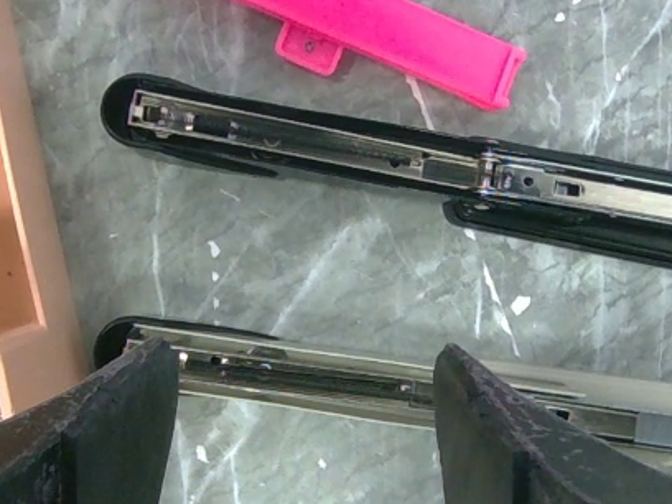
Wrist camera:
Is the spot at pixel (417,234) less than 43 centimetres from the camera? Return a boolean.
True
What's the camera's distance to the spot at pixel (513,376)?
Roughly 28.8 centimetres.
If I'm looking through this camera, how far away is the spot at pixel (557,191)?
Roughly 27.0 centimetres.
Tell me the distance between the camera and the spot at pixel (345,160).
Roughly 26.6 centimetres.
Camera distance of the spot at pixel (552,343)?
Roughly 30.0 centimetres.
